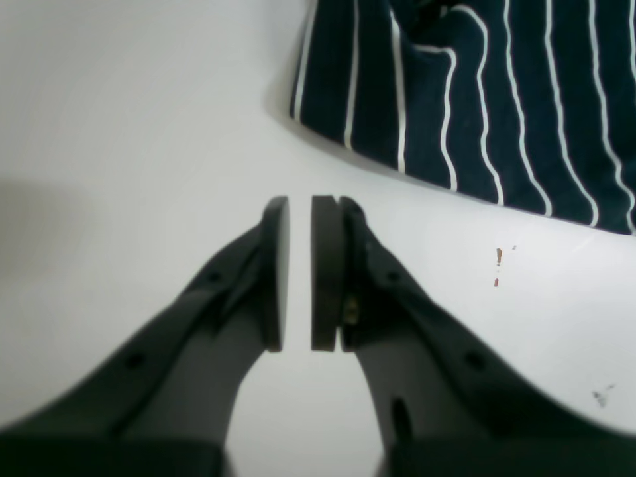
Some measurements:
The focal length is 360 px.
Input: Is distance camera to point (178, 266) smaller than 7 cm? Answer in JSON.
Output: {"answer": false}
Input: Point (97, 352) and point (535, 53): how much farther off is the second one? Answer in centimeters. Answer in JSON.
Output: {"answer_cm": 3.6}
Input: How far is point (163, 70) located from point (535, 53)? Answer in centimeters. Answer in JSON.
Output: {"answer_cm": 20.7}
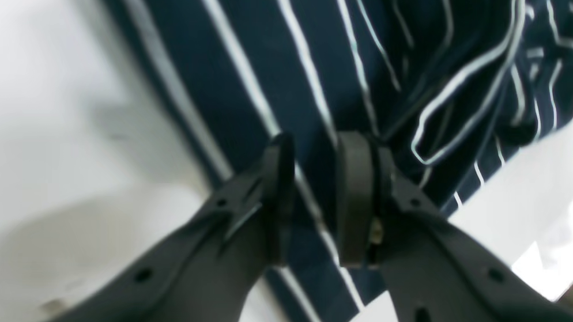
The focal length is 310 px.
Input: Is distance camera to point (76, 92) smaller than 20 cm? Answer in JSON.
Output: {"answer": true}
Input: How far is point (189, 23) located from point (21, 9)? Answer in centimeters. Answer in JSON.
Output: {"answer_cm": 6.0}
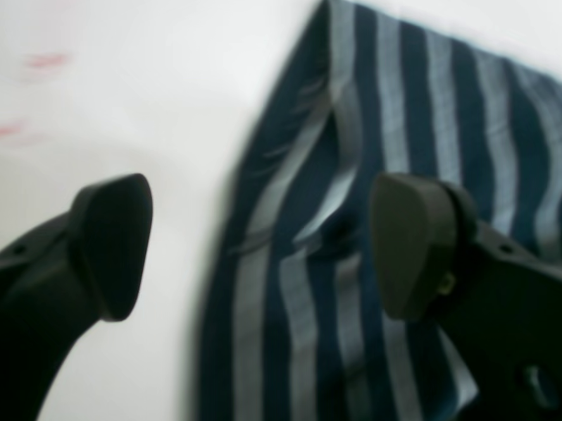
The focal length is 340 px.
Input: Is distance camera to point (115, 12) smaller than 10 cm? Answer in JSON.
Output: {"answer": false}
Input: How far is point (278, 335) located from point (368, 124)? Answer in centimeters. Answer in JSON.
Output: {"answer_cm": 12.0}
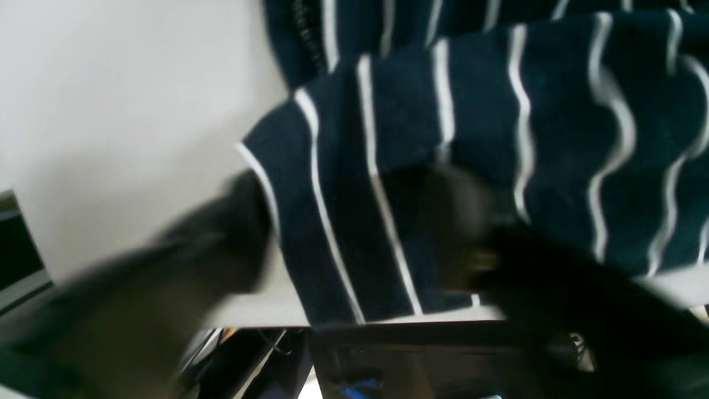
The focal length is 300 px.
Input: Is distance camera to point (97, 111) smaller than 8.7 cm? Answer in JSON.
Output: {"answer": false}
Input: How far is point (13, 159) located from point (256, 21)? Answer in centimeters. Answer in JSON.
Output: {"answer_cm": 24.4}
